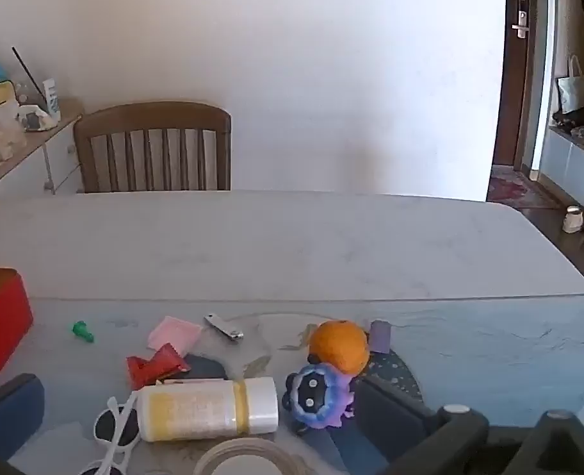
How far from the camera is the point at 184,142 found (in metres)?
1.31

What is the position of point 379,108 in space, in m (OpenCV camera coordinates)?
(0.268, -0.380, 1.375)

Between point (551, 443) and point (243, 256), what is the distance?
54.3cm

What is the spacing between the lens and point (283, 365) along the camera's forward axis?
43.5cm

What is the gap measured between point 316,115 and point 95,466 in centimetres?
120.4

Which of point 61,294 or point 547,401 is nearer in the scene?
point 547,401

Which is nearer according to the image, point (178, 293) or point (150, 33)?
point (178, 293)

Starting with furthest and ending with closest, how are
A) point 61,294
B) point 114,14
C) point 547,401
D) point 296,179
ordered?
point 296,179 → point 114,14 → point 61,294 → point 547,401

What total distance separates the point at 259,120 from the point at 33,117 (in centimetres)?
63.4

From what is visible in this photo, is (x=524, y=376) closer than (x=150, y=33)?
Yes

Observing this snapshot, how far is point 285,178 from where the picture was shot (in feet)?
4.78

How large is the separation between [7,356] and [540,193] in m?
3.11

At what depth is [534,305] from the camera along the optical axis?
0.53 m

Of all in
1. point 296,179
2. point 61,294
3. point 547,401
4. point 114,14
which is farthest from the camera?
point 296,179

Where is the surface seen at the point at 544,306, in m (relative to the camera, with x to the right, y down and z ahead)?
(0.316, 0.078, 0.528)

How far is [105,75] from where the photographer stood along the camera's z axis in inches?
49.62

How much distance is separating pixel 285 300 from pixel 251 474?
23.6cm

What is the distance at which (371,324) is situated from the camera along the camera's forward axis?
473mm

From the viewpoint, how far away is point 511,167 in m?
3.15

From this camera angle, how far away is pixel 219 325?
18.57 inches

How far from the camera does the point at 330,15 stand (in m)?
1.24

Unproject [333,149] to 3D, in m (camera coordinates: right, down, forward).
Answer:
(0.128, -0.264, 1.421)

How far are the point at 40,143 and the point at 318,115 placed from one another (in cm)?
77.4
